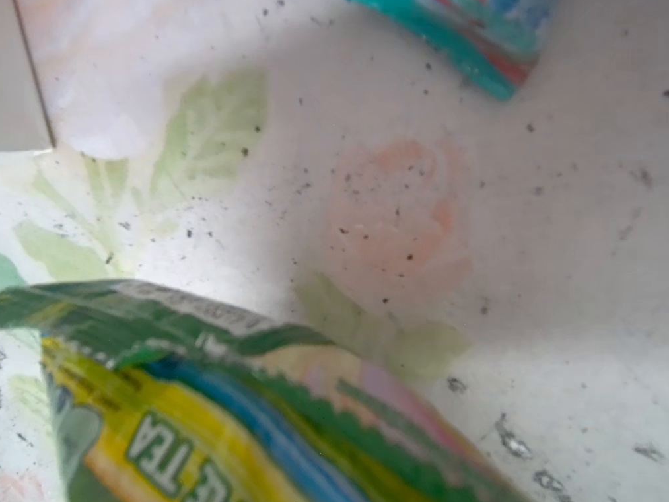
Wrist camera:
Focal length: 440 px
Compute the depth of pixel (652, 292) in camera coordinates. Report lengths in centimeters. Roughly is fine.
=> 11cm
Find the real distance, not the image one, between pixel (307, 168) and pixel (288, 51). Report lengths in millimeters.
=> 30mm
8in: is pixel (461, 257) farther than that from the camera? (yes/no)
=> no
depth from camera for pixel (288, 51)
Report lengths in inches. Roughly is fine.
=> 5in
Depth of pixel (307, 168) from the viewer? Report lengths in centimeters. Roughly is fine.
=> 13cm
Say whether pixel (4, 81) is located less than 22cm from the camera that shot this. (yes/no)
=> yes
